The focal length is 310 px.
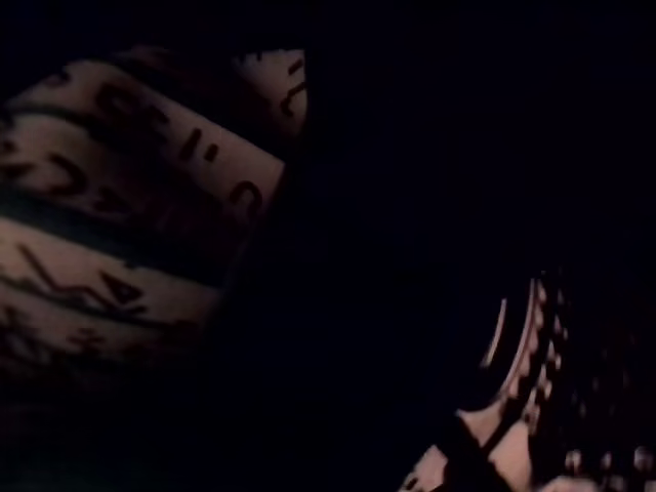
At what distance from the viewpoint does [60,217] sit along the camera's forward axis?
6.2 centimetres

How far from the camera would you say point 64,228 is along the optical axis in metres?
0.07

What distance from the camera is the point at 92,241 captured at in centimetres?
6.2

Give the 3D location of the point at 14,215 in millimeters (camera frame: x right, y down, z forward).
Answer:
(-61, -8, 58)

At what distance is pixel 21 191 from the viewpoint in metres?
0.05

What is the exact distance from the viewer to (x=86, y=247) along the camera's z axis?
0.217 ft

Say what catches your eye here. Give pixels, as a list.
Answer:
- pale perforated wall (123, 204)

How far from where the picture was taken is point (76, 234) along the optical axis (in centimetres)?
6.5

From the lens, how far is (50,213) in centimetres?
6.1

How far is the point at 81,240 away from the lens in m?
0.07

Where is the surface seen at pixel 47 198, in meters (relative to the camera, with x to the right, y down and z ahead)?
(-0.047, -0.010, 0.051)
